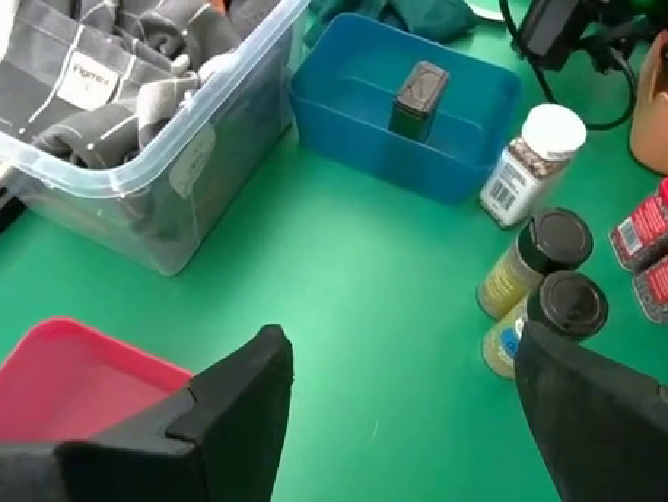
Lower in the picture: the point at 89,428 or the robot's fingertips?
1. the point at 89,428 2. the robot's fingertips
1
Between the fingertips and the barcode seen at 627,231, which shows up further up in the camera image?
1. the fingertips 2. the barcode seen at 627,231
2
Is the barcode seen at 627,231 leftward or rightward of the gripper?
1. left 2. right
2
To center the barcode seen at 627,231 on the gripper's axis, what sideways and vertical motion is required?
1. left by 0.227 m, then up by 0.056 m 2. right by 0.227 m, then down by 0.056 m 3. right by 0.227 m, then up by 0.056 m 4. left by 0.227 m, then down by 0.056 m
2
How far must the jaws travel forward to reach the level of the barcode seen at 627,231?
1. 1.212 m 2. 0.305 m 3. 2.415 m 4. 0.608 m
2
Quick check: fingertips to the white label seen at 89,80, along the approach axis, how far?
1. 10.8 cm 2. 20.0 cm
2
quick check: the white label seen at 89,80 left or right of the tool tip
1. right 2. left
2
